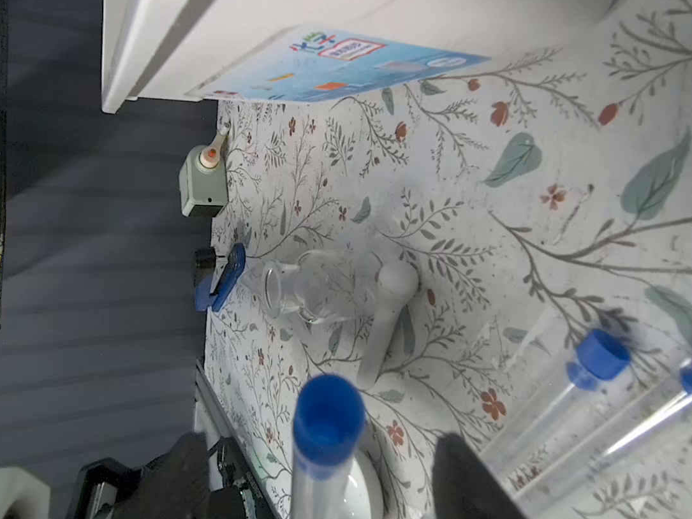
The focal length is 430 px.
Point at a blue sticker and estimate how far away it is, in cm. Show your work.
Pixel: (337, 61)
Endpoints: (235, 64), (476, 64)
Size in the image = 476 − 235 = 241 px
True size ≈ 11.7 cm
Depth = focal length × true size / size in the image = 430 × 11.7 / 241 = 20.9 cm
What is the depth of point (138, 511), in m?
0.070
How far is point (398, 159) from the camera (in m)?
0.286
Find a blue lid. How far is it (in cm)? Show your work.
Pixel: (328, 415)
Endpoints: (294, 410), (362, 430)
Size in the image = √((362 − 294)² + (430 − 410)²) = 71 px
True size ≈ 1.5 cm
Depth = focal length × true size / size in the image = 430 × 1.5 / 71 = 9.1 cm
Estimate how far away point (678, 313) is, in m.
0.150
